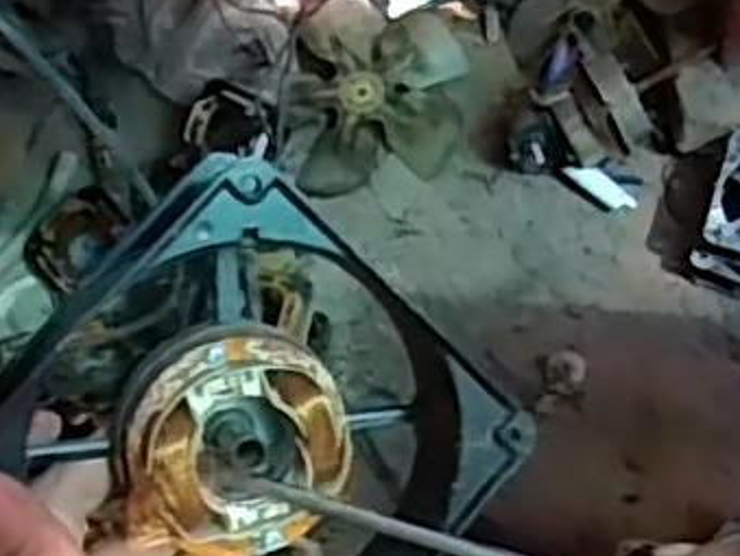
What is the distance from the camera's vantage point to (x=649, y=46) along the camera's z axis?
3.238ft

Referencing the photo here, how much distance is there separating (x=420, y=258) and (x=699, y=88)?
0.876ft

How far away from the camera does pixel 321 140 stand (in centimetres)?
103.5

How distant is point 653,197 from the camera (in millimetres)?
995

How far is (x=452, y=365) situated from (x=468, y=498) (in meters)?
0.04

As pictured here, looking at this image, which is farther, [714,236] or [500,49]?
[500,49]

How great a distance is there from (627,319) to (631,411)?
0.09 meters

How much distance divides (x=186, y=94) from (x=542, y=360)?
0.38 metres

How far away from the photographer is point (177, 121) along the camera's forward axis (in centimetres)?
106.1

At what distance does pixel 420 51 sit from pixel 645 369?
13.36 inches

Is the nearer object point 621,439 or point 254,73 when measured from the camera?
point 621,439

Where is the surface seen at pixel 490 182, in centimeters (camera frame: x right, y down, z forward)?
(10.1, -8.1, 101.8)

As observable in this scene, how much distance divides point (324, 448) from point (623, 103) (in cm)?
66.8

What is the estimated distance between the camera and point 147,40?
103.5cm

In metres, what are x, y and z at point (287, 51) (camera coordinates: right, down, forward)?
(-0.069, -0.192, 1.042)

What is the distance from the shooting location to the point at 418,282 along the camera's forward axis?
1005 millimetres

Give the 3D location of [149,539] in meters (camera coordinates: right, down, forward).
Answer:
(-0.059, 0.071, 0.335)

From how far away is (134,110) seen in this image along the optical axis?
1.06m

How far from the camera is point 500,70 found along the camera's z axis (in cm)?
104.8

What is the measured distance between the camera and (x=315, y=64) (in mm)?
1036
